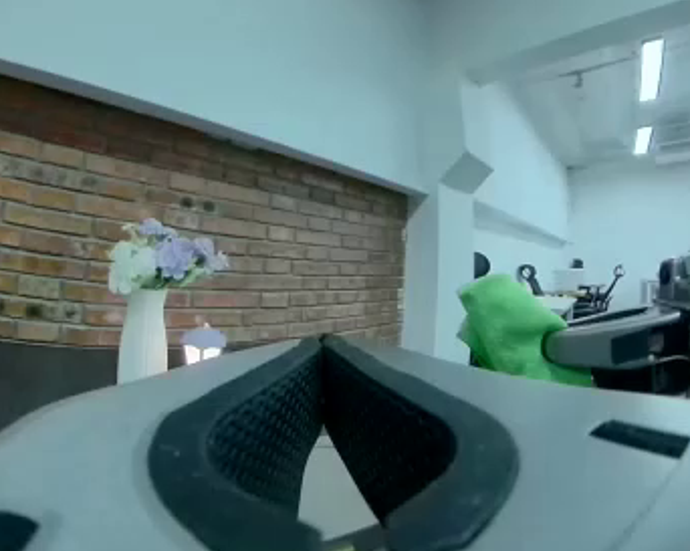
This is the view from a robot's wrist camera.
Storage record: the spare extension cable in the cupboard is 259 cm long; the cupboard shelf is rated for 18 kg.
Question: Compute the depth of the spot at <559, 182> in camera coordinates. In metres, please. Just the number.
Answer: 3.921

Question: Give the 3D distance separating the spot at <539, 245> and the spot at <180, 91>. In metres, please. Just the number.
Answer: 4.052

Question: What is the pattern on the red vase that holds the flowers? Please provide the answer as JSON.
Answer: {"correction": "The vase that holds the flowers is white, not red."}

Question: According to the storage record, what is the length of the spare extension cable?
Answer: 259 cm.

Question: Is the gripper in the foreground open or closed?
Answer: Closed.

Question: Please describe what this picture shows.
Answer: The picture shows an indoor room seen from behind a gripper with dark fingers, with a vase of artificial-looking flowers and a small lantern-like object in front of a brick surface on the left, and a bright green cloth held by another device near office chairs on the right.

